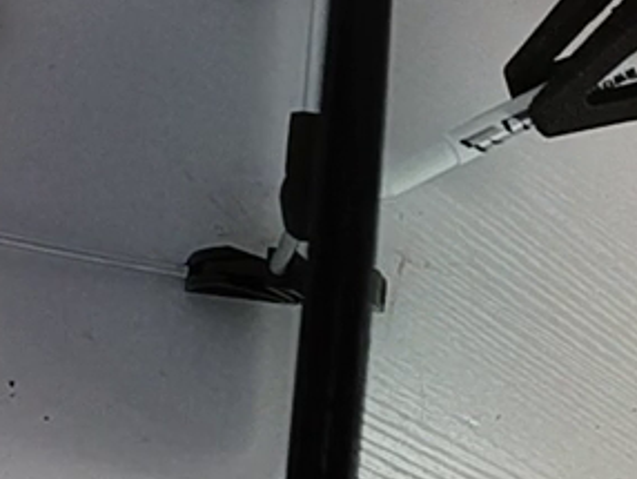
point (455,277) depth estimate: 308 mm
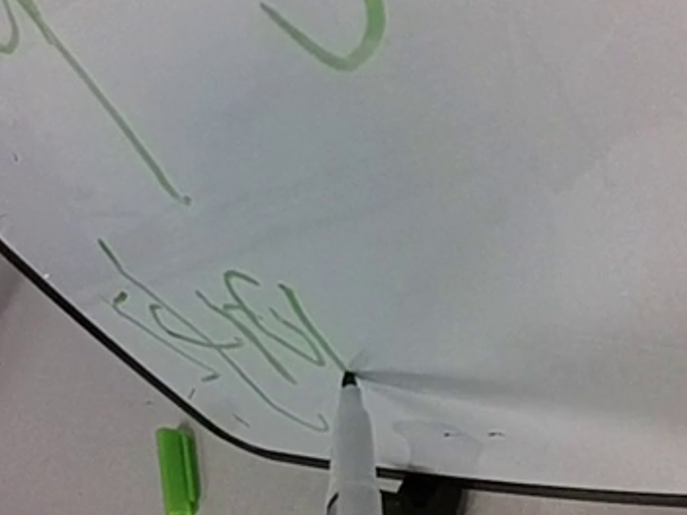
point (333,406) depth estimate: 164 mm
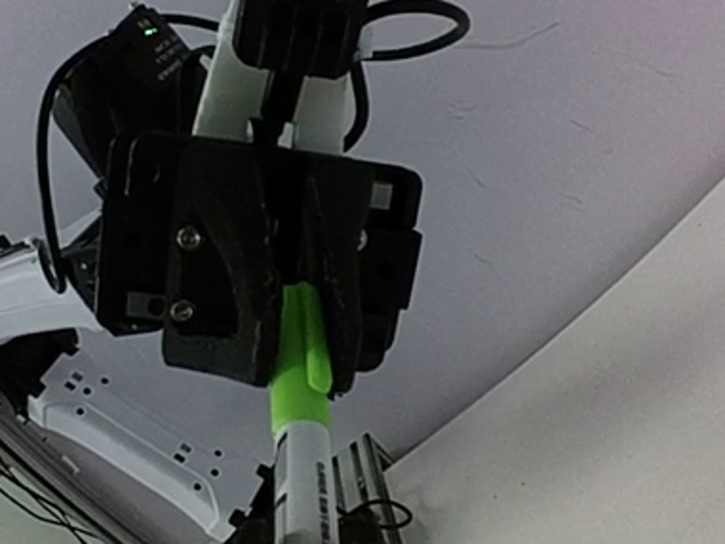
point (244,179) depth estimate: 163 mm
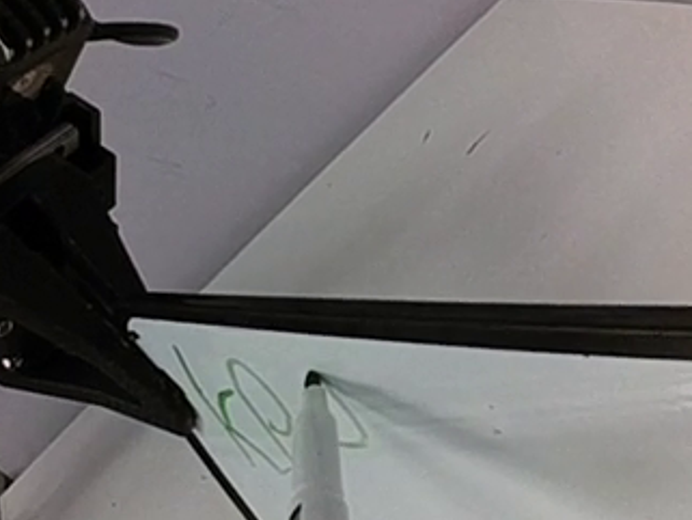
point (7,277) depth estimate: 195 mm
